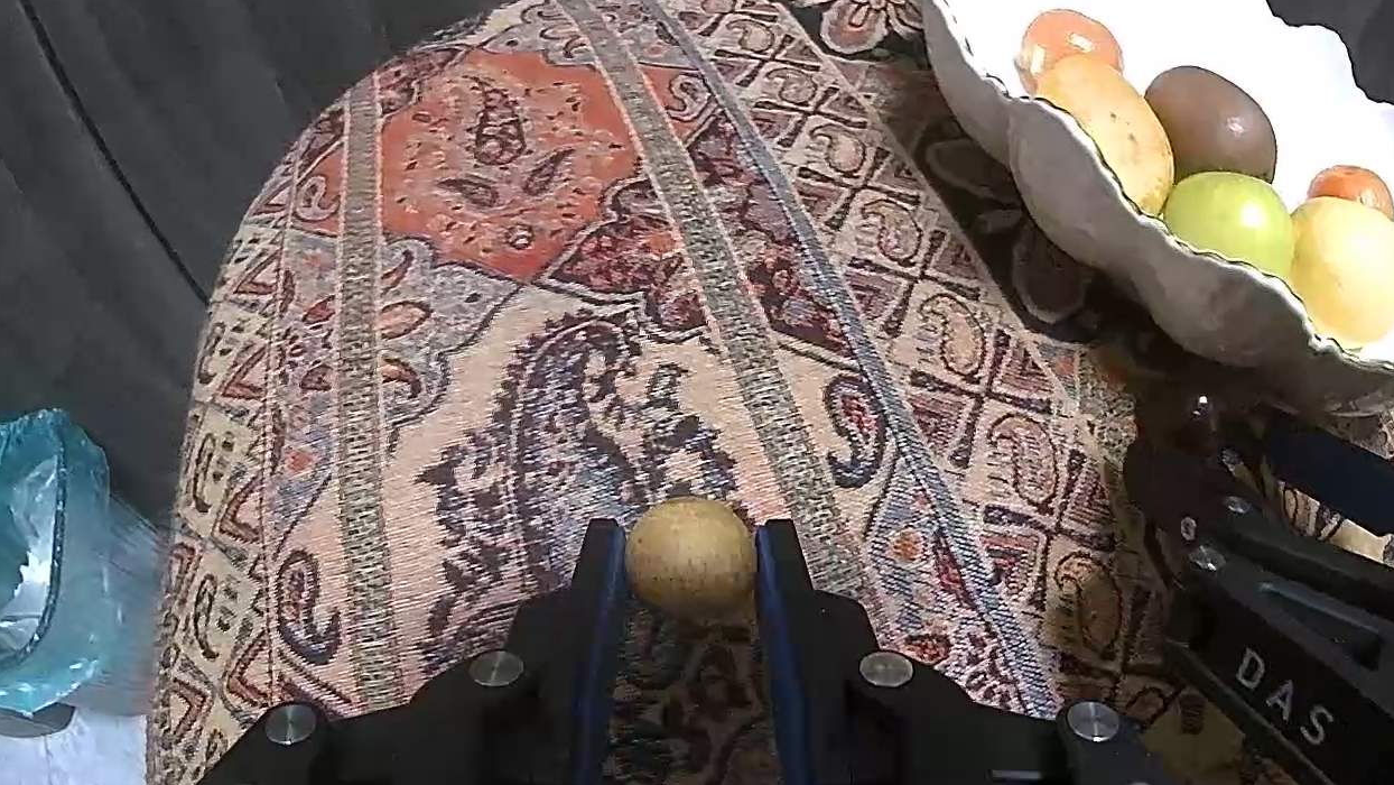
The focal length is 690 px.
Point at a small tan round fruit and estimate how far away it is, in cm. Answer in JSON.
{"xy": [687, 556], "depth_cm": 11.0}
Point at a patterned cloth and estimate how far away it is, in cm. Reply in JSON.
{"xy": [625, 243], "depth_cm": 19.9}
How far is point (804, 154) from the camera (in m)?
0.226
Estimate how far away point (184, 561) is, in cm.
14.8
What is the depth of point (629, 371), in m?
0.174
